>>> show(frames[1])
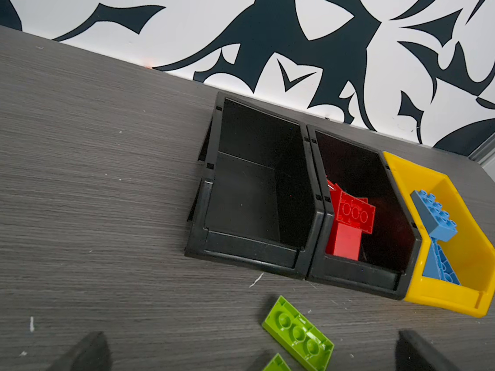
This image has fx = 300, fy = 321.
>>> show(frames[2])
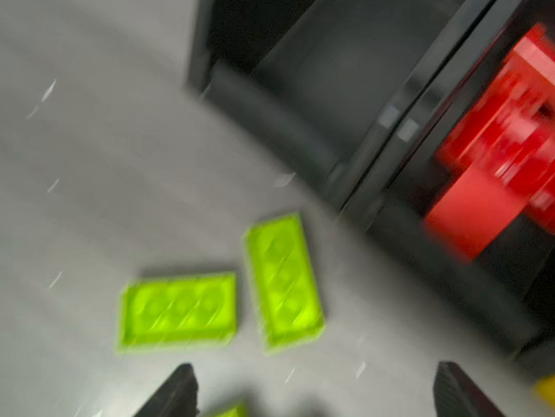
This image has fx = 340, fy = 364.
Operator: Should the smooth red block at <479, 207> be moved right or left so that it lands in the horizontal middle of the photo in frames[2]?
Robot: left
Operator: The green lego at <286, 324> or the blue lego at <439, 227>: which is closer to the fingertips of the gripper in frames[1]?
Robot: the green lego
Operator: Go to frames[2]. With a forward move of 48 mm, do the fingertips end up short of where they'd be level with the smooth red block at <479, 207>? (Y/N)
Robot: Y
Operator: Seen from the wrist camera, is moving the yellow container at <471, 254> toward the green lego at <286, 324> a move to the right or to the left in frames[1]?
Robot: left
